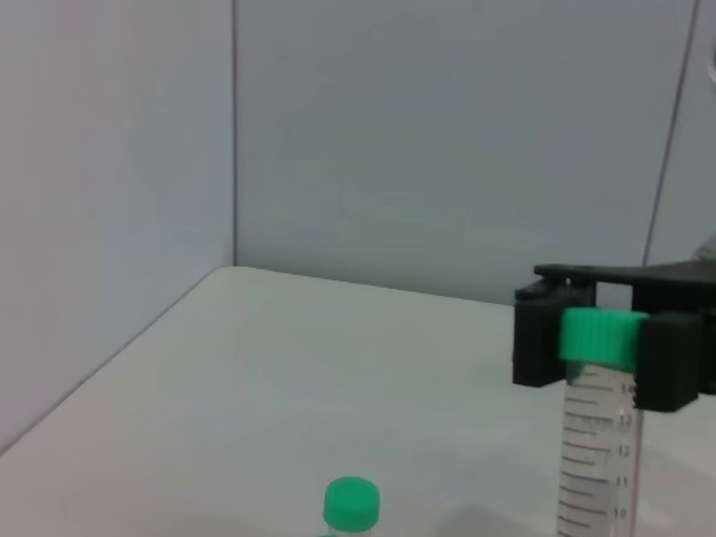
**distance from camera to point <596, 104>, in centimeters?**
approximately 72.5 centimeters

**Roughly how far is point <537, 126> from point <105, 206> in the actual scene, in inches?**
approximately 14.5 inches

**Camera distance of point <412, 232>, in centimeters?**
approximately 79.2 centimeters

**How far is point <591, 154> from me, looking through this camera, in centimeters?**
approximately 74.0 centimeters

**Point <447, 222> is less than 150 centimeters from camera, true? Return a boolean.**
true

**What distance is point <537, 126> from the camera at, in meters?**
approximately 0.739 meters

